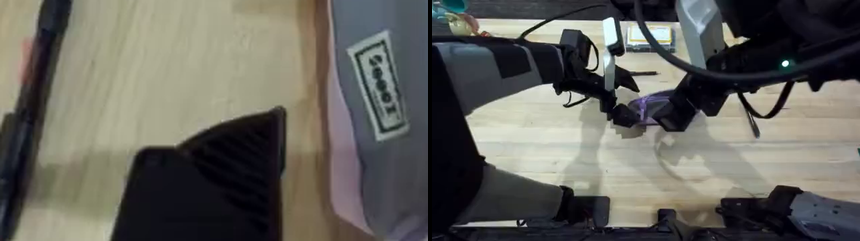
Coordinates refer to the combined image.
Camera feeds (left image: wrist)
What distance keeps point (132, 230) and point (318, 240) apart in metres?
0.14

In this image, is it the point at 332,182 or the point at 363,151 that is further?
the point at 332,182

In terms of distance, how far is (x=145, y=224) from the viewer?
12.0 centimetres

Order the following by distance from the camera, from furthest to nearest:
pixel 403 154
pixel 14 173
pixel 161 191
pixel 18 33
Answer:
pixel 18 33 > pixel 14 173 > pixel 403 154 > pixel 161 191

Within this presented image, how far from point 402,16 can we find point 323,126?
81mm

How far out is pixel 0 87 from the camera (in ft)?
0.84

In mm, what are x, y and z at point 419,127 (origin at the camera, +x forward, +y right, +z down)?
(180, 71, 3)

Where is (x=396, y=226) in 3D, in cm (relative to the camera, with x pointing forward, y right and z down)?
(19.9, 6.9, 4.1)

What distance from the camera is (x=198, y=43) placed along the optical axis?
0.851 ft

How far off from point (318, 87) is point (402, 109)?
0.232 feet

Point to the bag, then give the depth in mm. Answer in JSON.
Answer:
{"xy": [412, 46], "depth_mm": 179}

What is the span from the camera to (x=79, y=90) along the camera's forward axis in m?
0.26

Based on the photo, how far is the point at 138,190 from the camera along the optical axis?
13.0 centimetres

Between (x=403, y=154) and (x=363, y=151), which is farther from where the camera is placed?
(x=363, y=151)

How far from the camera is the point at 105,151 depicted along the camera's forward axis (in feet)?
0.82

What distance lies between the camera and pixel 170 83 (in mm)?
256

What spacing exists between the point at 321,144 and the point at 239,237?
145 mm

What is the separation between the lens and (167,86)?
0.26 m
